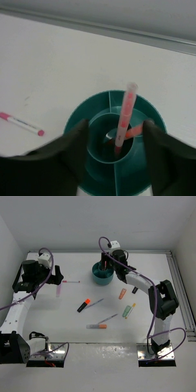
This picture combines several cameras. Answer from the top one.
(1) Is the pink-orange pen seen at (126, 106) found on the right side of the jaws from the camera's view?
Solution: yes
(2) How far is it, along the gripper's heading, from the fingertips to the pink-orange pen seen at (126, 106)? [centimetres]
Solution: 2
